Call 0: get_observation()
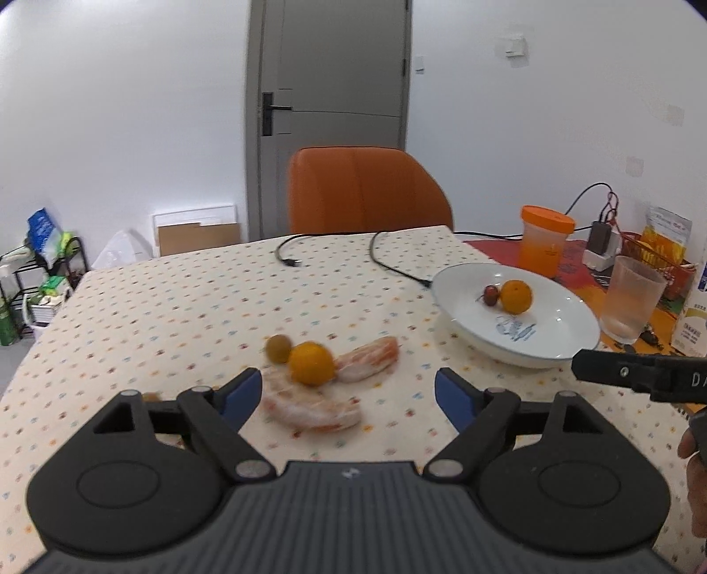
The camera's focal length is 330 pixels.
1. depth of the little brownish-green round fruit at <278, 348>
29 cm
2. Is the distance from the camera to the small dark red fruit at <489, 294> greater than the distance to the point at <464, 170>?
no
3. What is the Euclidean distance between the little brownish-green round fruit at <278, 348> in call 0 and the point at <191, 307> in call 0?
15 cm
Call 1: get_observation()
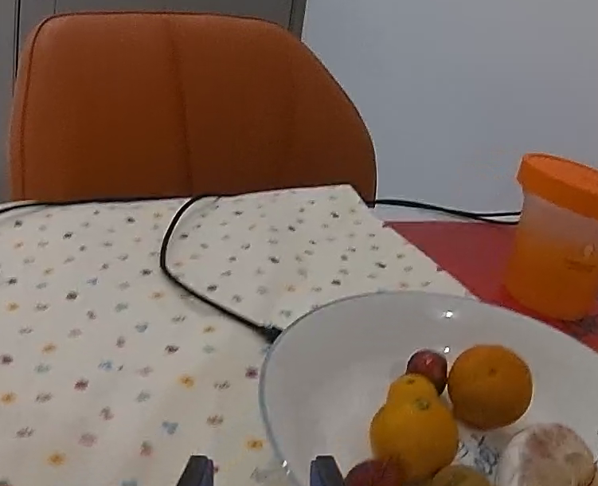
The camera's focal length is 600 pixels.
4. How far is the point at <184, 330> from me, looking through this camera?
33 cm
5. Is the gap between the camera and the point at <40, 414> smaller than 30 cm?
yes
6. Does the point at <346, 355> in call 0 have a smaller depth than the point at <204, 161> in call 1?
yes
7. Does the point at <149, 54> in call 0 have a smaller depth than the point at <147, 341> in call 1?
no
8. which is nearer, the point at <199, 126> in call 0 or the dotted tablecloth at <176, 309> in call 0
the dotted tablecloth at <176, 309> in call 0
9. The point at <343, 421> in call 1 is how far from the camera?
26 cm
